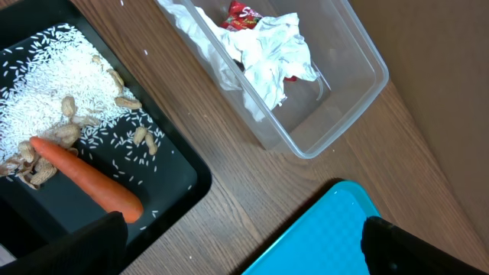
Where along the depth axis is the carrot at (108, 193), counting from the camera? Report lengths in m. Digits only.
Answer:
0.263
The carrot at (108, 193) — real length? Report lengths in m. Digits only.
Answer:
0.132
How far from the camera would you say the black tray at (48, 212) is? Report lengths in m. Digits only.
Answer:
0.265
